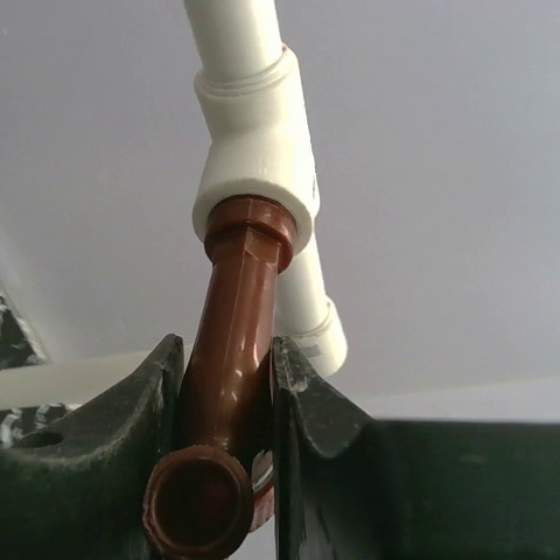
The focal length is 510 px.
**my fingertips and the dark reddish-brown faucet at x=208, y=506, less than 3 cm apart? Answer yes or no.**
No

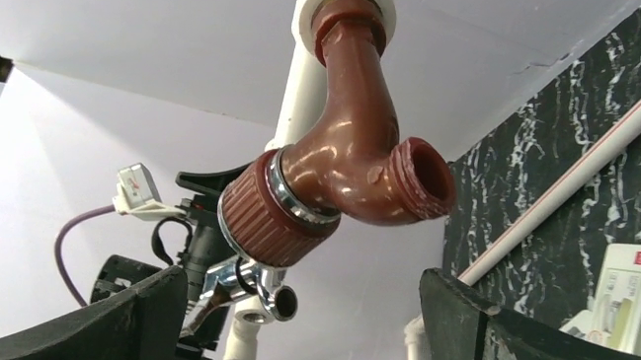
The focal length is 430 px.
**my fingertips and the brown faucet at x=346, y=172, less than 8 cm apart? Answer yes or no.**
Yes

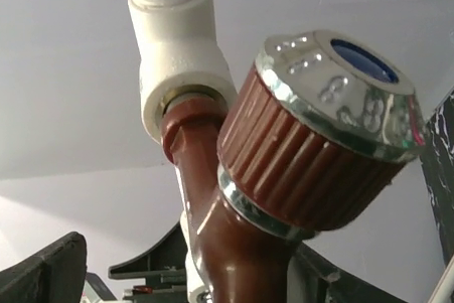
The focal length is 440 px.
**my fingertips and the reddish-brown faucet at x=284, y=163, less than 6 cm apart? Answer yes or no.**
No

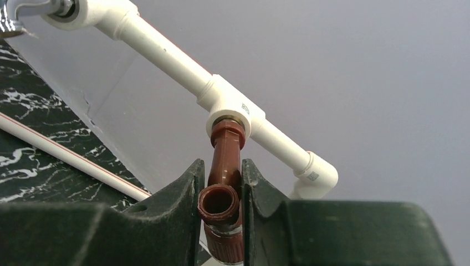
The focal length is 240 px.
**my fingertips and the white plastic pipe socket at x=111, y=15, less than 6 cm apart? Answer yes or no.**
No

